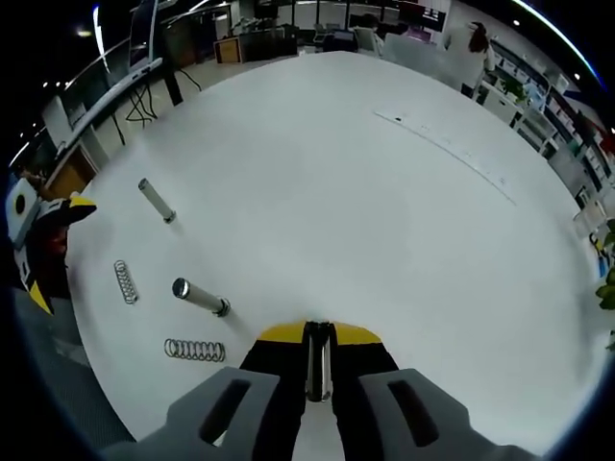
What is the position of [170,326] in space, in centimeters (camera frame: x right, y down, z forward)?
(-12.6, 8.0, 13.0)

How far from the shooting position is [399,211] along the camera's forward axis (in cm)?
19.2

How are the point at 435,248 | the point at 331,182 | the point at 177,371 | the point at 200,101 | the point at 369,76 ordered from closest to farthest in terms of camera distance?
the point at 177,371 < the point at 435,248 < the point at 331,182 < the point at 200,101 < the point at 369,76

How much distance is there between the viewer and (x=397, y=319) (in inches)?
5.57

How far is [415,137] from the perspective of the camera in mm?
266

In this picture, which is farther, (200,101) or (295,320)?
(200,101)

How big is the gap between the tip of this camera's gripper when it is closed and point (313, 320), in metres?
0.017

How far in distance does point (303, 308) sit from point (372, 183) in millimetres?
146

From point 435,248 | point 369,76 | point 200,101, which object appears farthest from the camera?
point 369,76

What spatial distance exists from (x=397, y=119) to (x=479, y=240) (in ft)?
0.787

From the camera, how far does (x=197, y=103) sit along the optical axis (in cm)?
34.0

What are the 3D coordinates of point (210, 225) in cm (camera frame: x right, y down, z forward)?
(-10.2, -0.9, 18.0)

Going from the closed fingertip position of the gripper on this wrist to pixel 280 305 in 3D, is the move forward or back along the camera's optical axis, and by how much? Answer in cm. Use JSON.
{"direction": "forward", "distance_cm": 2.1}

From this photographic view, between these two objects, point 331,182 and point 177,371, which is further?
point 331,182

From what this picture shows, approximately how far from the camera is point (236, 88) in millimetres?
365

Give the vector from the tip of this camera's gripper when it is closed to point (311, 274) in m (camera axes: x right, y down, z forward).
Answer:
(-0.007, -0.030, 0.034)

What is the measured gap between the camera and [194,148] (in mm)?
245

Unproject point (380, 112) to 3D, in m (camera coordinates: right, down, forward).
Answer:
(0.113, -0.214, 0.300)

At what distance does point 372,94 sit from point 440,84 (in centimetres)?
51.2

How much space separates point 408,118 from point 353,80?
0.212 m

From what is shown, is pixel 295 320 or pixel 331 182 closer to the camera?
pixel 295 320

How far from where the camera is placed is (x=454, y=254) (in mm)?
169

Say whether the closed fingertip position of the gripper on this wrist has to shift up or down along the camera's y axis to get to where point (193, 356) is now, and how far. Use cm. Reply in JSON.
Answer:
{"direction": "down", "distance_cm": 3.2}

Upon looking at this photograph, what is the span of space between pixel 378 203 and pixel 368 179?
0.034 meters

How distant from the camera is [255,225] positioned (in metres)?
0.181

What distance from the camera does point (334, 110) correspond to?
11.50 inches

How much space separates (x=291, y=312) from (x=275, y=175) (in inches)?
5.63
